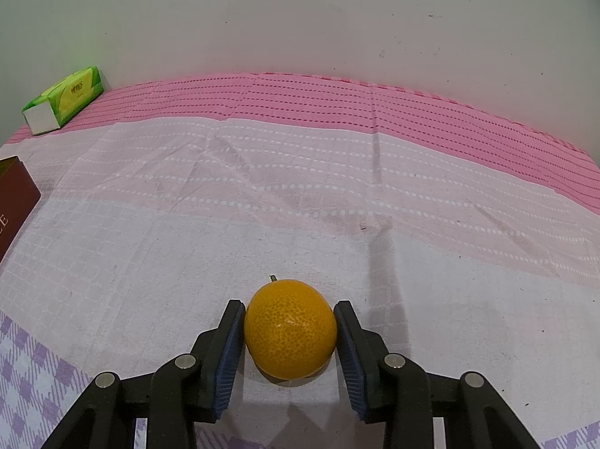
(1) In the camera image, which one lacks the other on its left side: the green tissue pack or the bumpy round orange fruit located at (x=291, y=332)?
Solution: The green tissue pack.
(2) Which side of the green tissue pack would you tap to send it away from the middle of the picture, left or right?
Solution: Right.
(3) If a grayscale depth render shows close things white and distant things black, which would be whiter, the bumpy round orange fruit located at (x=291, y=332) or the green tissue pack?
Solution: The bumpy round orange fruit.
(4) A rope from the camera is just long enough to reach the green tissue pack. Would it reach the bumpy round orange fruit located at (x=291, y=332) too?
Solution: Yes.
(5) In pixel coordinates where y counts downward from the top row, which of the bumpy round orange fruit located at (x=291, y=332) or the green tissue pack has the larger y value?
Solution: The bumpy round orange fruit.
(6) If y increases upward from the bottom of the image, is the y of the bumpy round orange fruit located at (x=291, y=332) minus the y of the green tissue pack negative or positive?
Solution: Negative.
